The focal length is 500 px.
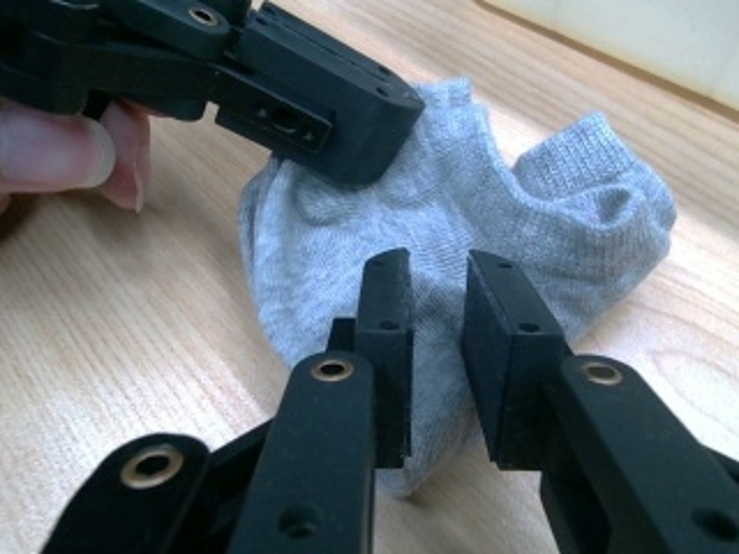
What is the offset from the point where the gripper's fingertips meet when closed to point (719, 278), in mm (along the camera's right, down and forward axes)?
(71, -8, 7)

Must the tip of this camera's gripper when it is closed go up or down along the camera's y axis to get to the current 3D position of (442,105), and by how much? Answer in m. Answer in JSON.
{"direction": "up", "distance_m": 0.043}

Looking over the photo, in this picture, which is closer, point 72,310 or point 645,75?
point 72,310

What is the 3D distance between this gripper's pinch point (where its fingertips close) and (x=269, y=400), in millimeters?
43

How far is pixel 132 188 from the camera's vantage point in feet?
0.412

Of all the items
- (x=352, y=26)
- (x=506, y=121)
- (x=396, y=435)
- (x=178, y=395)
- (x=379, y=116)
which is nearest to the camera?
(x=396, y=435)

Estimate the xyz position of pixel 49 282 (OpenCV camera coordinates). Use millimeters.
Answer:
(-88, 2, 143)

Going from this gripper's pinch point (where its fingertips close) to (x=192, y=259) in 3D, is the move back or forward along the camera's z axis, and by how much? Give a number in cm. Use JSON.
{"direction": "forward", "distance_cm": 3.0}

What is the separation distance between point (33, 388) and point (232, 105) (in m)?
0.086

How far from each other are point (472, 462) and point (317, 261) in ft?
0.171

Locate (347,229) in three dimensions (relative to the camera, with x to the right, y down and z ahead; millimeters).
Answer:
(-4, -10, 105)

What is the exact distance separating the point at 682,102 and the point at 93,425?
0.617ft

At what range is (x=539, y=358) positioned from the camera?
68 mm

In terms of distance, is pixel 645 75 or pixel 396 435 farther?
pixel 645 75

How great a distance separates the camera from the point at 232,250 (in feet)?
0.466

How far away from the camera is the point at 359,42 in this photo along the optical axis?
18.8cm

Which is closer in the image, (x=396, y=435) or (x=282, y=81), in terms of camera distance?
(x=396, y=435)

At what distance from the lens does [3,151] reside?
0.310 ft

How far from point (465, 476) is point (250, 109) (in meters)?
0.086

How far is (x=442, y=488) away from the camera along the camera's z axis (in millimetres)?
100

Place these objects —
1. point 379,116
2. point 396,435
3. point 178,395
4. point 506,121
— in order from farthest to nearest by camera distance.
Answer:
point 506,121 > point 178,395 > point 379,116 > point 396,435

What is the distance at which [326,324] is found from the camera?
9.8cm

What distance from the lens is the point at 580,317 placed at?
0.315 feet

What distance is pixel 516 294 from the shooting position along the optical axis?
0.077 metres

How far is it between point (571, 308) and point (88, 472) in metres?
0.108

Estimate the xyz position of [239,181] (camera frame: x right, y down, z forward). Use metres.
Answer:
(-0.040, -0.029, 0.156)

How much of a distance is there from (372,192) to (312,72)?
0.087 feet
